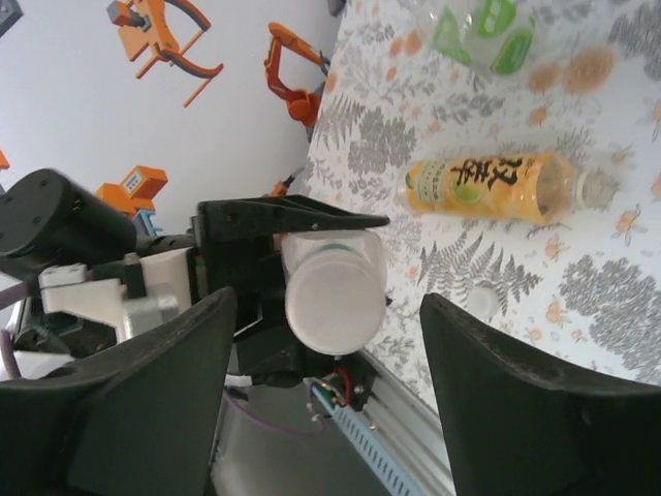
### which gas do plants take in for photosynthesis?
carbon dioxide

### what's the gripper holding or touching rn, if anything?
nothing that I can see for sure

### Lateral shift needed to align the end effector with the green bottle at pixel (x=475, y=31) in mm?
126 right

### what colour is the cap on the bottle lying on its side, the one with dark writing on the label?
The cap is white.

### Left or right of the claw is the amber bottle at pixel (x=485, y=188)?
right

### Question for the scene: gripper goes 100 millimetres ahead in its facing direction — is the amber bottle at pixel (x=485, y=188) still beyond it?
Yes.

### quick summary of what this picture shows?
A wrist-camera view of a robot's dark gripper fingers over a table with a leaf-and-flower patterned cover, with bottles lying on it, another robotic gripper nearby and orange equipment in the background.

